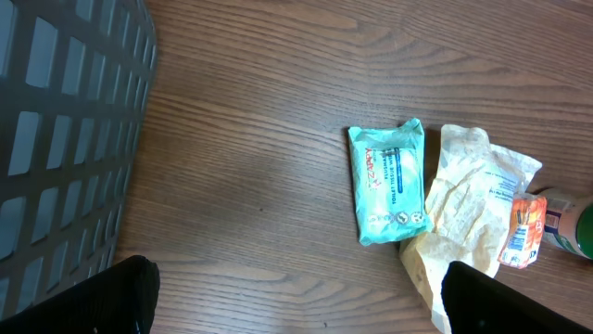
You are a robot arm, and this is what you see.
sideways move to the orange packet at (517,255) - 23.0 centimetres to the right
claw tip to the teal packet at (385,149) distance - 23.5 centimetres
